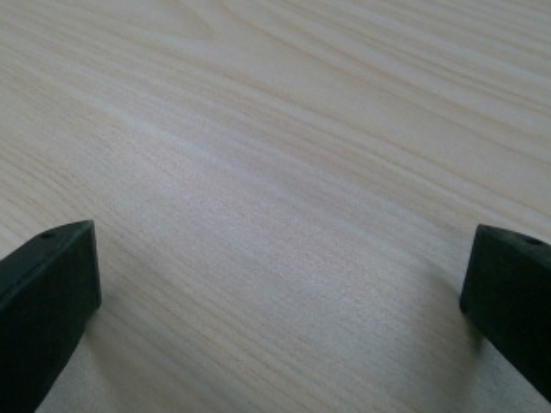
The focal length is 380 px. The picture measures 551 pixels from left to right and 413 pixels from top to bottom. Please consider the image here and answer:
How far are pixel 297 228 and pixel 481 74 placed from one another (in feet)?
0.305

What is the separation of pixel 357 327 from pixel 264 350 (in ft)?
0.080

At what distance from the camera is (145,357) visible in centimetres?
8.9

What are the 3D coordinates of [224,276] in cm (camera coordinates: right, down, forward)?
(-1.4, 1.9, 10.0)

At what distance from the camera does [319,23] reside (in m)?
0.149

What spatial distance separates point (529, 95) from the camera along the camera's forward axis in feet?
0.454

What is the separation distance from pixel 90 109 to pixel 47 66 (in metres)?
0.028

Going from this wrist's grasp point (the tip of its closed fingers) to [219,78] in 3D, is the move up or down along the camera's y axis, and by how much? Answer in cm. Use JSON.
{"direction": "up", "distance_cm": 5.2}

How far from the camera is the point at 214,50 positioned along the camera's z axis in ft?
0.453

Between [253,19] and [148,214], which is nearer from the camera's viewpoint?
[148,214]

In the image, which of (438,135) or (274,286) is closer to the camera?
(274,286)

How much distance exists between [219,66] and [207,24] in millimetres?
23

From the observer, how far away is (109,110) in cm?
12.2

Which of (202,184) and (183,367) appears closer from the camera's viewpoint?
(183,367)

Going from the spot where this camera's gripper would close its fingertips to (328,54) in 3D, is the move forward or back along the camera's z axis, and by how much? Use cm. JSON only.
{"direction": "forward", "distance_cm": 2.8}

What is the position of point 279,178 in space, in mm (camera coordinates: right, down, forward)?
(1, -9, 115)

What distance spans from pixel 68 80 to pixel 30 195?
4.7 cm

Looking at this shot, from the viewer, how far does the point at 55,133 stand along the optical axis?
0.116 meters

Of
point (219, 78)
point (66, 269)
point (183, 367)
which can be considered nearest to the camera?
point (66, 269)

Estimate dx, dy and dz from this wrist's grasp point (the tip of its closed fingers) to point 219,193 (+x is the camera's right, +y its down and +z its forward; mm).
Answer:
(-15, -10, -2)

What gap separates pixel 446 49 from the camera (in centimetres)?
14.7

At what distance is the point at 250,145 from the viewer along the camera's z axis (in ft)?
0.393

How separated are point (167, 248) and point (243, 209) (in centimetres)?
2.4

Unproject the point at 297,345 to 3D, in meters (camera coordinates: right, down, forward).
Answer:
(0.005, 0.034, 0.094)

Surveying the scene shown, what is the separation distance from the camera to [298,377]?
0.090m

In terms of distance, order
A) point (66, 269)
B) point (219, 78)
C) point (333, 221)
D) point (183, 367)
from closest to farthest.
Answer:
point (66, 269)
point (183, 367)
point (333, 221)
point (219, 78)

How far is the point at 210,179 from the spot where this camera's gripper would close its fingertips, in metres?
0.024
